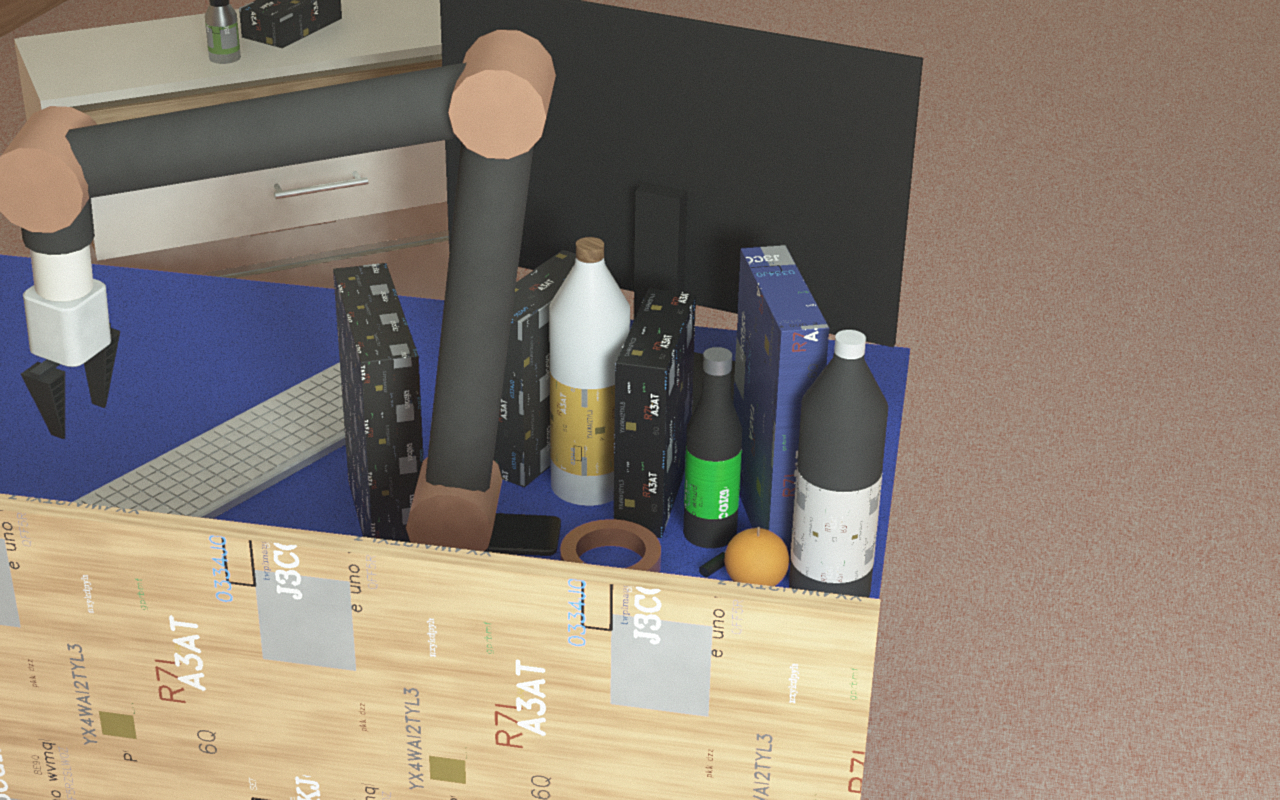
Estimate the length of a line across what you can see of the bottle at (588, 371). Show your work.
Actual size ≈ 7.2 cm
Edge pixels: (550, 371), (614, 371)
Size in pixels = 614 - 550 = 64 px
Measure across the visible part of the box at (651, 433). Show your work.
Actual size ≈ 26.7 cm
Edge pixels: (648, 529), (657, 289)
Size in pixels = √((657 - 648)² + (529 - 289)²) = 240 px
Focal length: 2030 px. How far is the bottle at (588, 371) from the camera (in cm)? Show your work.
Distance = focal length · actual size / size in pixels = 2030 · 7.2 / 64 = 228.4 cm
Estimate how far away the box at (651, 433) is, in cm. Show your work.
Distance = focal length · actual size / size in pixels = 2030 · 26.7 / 240 = 225.8 cm
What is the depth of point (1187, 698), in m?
3.112
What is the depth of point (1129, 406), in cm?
382.6
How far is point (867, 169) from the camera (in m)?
2.254
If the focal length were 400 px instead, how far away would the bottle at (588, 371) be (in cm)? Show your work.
Distance = focal length · actual size / size in pixels = 400 · 7.2 / 64 = 45.0 cm
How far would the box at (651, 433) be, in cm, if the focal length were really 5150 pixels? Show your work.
Distance = focal length · actual size / size in pixels = 5150 · 26.7 / 240 = 572.9 cm
